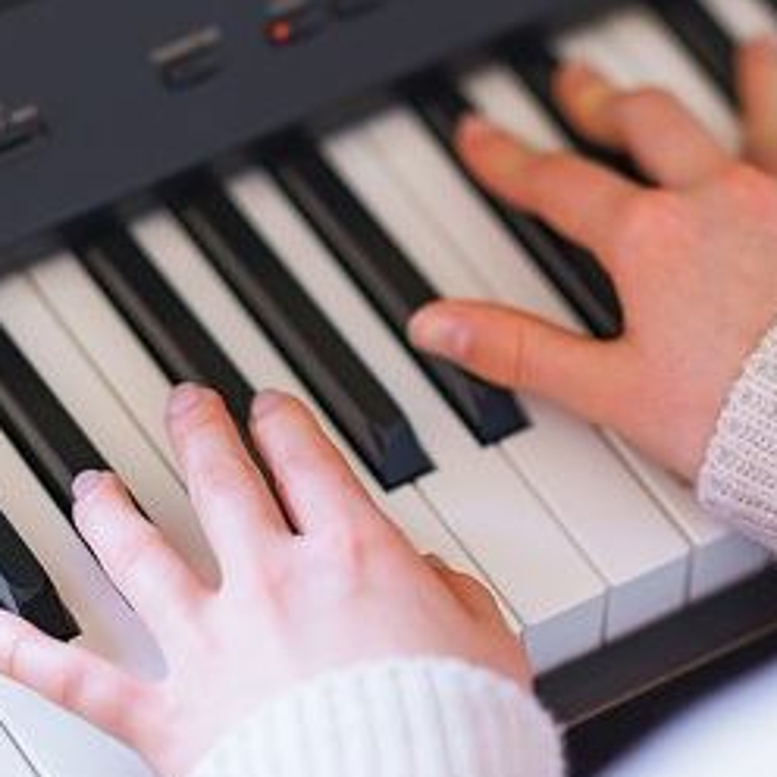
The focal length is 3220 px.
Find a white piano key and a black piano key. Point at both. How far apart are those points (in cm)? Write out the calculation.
White piano key: pixel (89, 596), depth ≈ 72.1 cm
Black piano key: pixel (308, 339), depth ≈ 76.2 cm
Offset across the image ≈ 7.3 cm
Depth offset = 76.2 − 72.1 = 4.1 cm
Distance = √(offset across the image² + depth offset²) = √(7.3² + 4.1²) = 8.4 cm
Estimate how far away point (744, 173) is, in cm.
78.8
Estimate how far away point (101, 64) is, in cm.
76.5
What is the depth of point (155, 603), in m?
0.698
